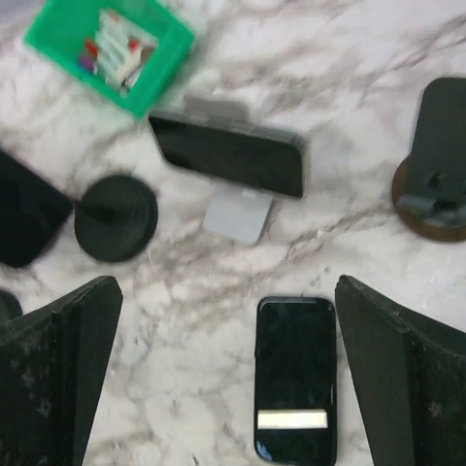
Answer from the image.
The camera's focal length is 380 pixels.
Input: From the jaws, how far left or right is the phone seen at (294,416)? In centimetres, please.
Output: 5.5 cm to the right
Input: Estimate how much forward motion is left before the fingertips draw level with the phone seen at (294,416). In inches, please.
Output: ~0.6 in
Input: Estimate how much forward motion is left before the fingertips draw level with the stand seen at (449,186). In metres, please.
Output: ~0.123 m
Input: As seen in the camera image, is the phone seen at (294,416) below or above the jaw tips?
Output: Below
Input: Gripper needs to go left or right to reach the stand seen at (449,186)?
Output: Right
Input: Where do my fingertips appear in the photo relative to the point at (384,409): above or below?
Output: Above
